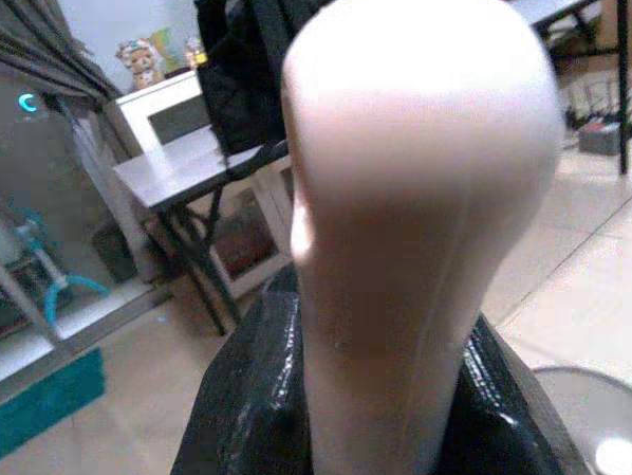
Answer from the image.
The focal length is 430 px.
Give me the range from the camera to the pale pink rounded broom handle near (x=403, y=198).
About 5.0 cm
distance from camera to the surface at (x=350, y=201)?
About 5.2 cm
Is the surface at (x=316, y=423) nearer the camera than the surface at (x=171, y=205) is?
Yes
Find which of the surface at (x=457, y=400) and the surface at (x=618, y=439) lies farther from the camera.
The surface at (x=618, y=439)
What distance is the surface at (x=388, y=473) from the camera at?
About 6.0 cm
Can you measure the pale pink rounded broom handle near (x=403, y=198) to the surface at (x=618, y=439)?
About 80.3 cm
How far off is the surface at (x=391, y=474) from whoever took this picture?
About 6.0 cm
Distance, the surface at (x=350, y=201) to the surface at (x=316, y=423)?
About 3.2 cm
